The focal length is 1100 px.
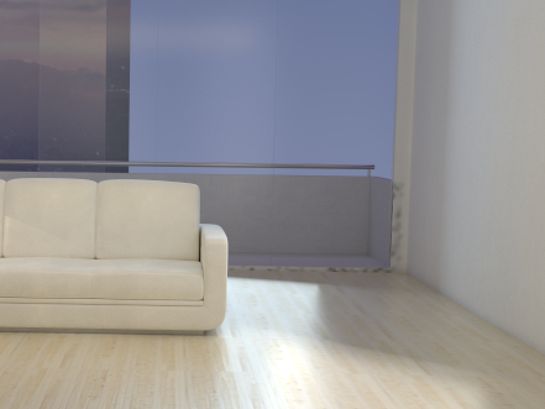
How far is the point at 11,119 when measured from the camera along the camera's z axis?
15078 millimetres

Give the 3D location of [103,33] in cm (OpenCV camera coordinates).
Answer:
(-142, -143, 918)

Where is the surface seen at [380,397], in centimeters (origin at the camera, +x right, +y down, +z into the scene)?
(47, 85, 490)

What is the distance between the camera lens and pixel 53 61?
9161 millimetres

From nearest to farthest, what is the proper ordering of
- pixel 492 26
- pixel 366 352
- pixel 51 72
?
pixel 366 352 → pixel 492 26 → pixel 51 72

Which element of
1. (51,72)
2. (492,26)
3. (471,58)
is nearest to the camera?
(492,26)

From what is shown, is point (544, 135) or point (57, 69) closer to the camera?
point (544, 135)

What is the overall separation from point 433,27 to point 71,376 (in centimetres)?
480

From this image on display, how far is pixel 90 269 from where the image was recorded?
244 inches

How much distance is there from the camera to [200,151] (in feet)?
30.6

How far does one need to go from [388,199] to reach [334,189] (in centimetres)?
47

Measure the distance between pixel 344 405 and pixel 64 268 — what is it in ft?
7.02

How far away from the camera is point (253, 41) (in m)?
9.30

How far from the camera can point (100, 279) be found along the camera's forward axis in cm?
615

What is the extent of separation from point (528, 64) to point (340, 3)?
316cm

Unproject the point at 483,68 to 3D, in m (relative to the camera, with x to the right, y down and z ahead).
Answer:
(1.35, -0.87, 7.33)

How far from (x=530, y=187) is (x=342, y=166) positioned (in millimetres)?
3220

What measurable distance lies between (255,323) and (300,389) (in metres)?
1.77

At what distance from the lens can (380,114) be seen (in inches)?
372

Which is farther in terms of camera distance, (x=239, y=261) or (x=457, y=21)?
(x=239, y=261)

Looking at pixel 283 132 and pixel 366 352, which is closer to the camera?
pixel 366 352

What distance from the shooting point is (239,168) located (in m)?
9.36

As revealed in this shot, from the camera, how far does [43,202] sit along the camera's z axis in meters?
6.71
